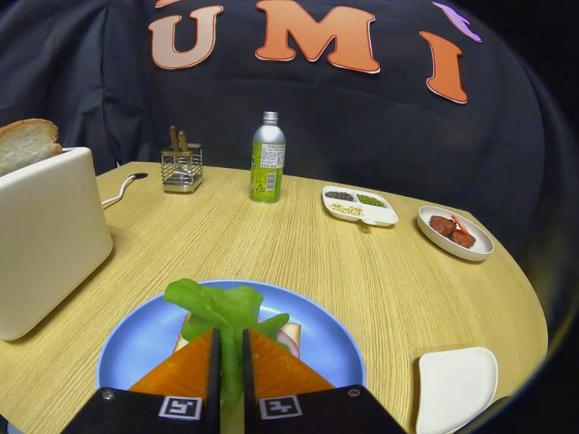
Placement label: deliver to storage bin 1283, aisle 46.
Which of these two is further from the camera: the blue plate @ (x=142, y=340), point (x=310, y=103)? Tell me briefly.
Point (x=310, y=103), by depth.
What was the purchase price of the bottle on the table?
The price of the bottle cannot be determined from the photo.
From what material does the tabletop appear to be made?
Wood or wood-effect laminate
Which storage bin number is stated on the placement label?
The label states storage bin 1283.
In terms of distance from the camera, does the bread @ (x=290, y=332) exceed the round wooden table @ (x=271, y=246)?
no
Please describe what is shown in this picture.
A gripper holds a green leafy item over a plate on a table set with food dishes, a bottle and a toaster, in front of a dark cloth bearing large letters.
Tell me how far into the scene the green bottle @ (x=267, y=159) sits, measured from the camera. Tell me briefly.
It's 45.7 cm away.
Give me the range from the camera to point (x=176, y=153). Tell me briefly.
Maybe 44.3 cm.
